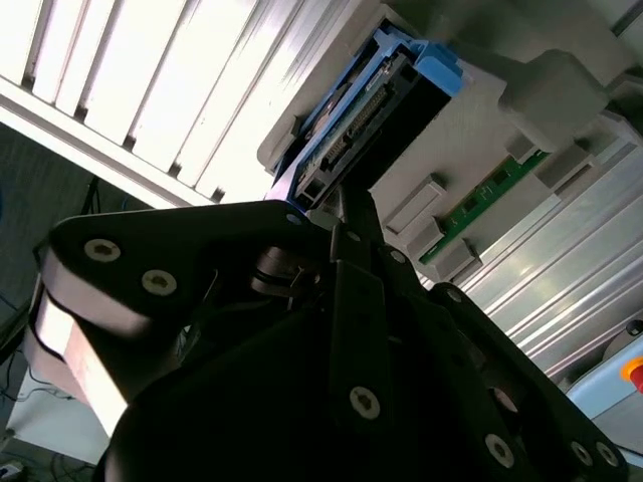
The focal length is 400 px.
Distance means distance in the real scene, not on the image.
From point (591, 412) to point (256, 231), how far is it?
18.02 inches

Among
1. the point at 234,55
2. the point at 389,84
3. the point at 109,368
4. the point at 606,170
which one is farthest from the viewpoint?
the point at 606,170

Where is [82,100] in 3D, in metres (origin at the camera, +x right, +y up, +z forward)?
(-0.182, 0.106, 0.301)

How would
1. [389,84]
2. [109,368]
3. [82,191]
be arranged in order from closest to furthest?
[109,368] → [389,84] → [82,191]

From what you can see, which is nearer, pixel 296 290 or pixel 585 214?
pixel 296 290

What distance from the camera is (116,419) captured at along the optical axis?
67 millimetres

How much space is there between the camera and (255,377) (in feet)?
0.225

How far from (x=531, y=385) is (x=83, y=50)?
1.091 feet

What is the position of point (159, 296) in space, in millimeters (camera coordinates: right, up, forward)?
(-29, -11, 72)

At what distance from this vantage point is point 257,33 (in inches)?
10.61

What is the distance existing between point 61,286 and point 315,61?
250mm

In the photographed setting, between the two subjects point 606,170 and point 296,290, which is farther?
point 606,170

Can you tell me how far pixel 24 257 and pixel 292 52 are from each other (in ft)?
5.090

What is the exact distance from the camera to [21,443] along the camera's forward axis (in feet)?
6.048

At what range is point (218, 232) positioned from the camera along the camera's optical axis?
0.314ft

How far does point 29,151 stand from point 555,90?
1454 mm

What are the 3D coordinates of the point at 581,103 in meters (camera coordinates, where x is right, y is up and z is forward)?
(0.097, 0.050, 0.147)

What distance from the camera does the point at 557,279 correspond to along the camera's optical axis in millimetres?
366

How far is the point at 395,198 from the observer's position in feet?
1.057

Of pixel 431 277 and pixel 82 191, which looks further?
pixel 82 191

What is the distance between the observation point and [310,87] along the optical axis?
284 mm

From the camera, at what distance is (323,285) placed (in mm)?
101

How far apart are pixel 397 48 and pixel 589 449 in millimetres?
137
